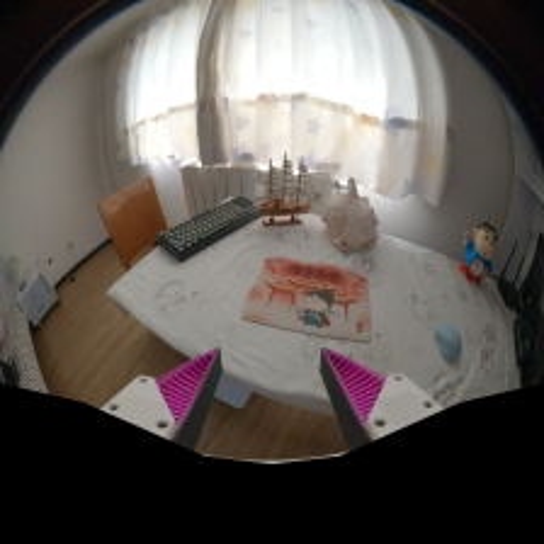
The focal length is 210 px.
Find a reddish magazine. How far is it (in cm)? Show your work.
Position in the image: (309, 297)
Edge pixels: (252, 286), (369, 308)
Span in pixels = √((369 − 252)² + (308 − 286)²) = 119 px
Real span ≈ 26.2 cm
Depth = focal length × real span ÷ span in pixels = 210 × 26.2 ÷ 119 = 46.2 cm
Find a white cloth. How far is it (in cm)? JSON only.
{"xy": [219, 287], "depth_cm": 46.0}
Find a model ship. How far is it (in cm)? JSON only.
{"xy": [285, 190], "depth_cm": 59.9}
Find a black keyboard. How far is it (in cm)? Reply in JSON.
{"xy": [207, 227], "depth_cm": 58.7}
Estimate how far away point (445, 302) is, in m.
0.43
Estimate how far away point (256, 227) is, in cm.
66.1
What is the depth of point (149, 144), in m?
1.00
